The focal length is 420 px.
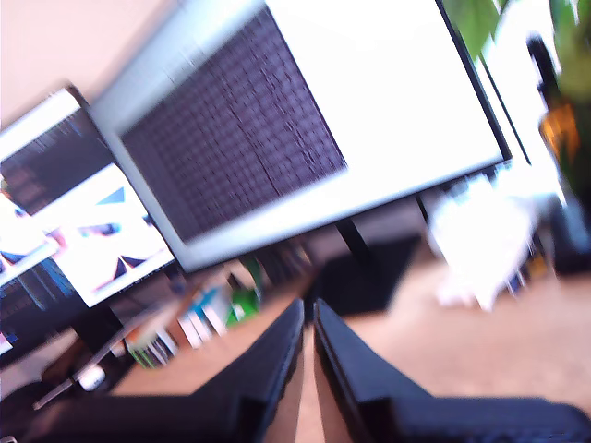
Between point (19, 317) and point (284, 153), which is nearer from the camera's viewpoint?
point (284, 153)

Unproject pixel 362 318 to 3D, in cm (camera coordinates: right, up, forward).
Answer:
(7.9, -12.5, 53.9)

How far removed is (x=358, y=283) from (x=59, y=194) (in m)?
0.574

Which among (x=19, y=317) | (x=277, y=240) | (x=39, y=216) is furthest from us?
(x=19, y=317)

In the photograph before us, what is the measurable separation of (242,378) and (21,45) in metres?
0.780

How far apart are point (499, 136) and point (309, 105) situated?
20.1cm

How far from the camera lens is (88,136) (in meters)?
0.743

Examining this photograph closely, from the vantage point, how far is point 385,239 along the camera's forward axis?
69.6 centimetres

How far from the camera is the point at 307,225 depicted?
1.816 ft

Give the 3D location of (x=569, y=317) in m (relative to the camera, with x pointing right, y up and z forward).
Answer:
(0.230, -0.082, 0.363)

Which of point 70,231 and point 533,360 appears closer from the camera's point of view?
point 533,360

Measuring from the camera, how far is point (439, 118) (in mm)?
414

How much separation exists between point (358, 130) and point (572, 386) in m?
0.301

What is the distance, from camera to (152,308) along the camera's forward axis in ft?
3.160

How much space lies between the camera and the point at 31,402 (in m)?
0.884

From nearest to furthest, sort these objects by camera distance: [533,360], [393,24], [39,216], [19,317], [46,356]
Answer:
[533,360] < [393,24] < [39,216] < [19,317] < [46,356]

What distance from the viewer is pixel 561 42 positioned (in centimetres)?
35.8

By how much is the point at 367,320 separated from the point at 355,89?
280mm

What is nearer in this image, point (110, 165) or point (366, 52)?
point (366, 52)

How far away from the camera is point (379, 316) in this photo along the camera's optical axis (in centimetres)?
52.5

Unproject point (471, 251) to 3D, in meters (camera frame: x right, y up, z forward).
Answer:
(0.188, -0.033, 0.464)

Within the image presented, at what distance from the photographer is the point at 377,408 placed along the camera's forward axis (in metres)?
0.062

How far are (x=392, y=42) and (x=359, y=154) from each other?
4.70 inches
